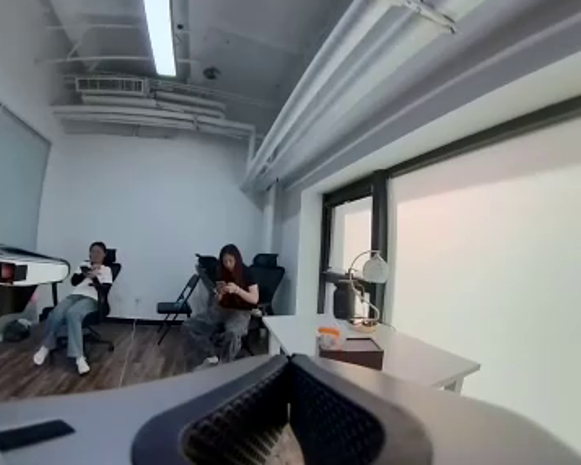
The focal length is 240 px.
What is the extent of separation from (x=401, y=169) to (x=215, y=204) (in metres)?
2.552

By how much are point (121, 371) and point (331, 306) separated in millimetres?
2128

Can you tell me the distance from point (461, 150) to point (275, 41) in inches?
84.16

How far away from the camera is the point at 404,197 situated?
5.421ft

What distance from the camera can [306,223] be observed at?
103.01 inches

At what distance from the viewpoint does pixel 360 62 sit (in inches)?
40.25

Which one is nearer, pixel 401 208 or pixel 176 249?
pixel 401 208

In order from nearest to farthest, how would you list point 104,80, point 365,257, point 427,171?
point 427,171
point 365,257
point 104,80

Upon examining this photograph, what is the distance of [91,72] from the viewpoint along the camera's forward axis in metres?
2.402

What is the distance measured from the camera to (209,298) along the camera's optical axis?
296.2 centimetres

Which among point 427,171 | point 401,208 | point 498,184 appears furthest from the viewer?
point 401,208

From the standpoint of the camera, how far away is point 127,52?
2.250 m

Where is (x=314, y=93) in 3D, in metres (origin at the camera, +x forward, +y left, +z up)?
(1.245, -0.132, 0.763)

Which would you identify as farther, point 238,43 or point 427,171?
point 238,43

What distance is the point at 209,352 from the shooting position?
215.7cm

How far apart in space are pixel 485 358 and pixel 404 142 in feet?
4.069

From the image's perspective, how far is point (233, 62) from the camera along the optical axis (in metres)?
2.529

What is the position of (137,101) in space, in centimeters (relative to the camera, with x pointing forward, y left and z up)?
(257.1, 189.0, 162.7)

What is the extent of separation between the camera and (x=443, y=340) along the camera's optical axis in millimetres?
1224

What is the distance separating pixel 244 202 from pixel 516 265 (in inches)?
126.03

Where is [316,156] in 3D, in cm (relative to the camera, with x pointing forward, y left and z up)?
(227.4, -24.6, 72.0)

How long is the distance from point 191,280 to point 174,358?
103.0 centimetres
